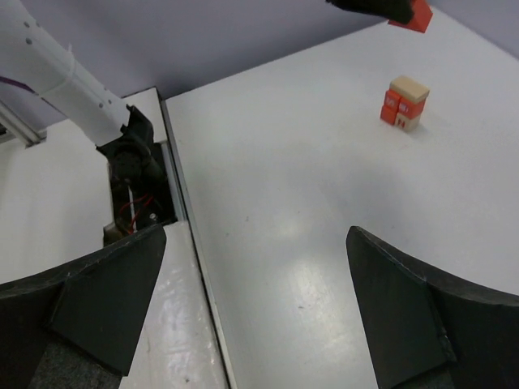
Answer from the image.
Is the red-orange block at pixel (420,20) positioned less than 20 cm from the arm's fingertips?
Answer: No.
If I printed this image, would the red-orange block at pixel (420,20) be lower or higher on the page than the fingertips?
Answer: Higher.
